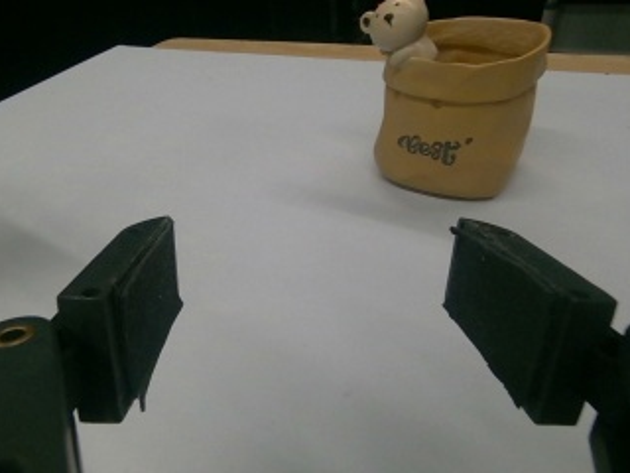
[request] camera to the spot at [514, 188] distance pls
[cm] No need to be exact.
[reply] 25 cm
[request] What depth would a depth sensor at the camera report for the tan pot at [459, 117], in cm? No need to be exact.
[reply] 21 cm
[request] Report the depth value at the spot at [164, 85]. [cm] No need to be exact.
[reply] 46 cm
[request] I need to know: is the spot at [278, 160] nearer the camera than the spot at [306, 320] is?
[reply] no
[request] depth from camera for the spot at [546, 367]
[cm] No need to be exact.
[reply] 8 cm
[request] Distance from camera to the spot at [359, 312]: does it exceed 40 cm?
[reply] no
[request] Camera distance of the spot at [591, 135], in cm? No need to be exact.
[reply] 28 cm
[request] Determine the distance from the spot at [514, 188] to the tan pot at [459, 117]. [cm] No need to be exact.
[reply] 7 cm
